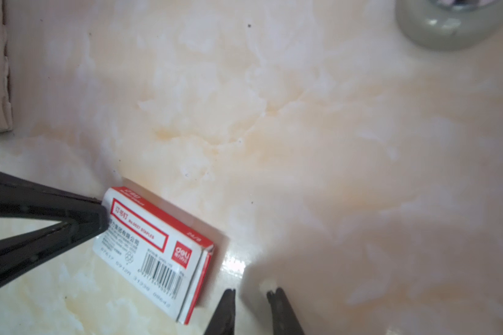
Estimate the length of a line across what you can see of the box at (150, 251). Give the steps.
Actual span ≈ 4.1 cm
Endpoints: (131, 283), (173, 216)
Span in pixels = √((173 − 131)² + (283 − 216)²) = 79 px
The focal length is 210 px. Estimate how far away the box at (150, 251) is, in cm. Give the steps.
Depth = focal length × actual span / span in pixels = 210 × 4.1 / 79 = 10.9 cm
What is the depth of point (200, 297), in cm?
10.8
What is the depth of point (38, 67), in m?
0.149
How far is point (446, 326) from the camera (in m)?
0.075
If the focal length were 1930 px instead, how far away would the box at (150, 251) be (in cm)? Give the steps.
Depth = focal length × actual span / span in pixels = 1930 × 4.1 / 79 = 100.2 cm
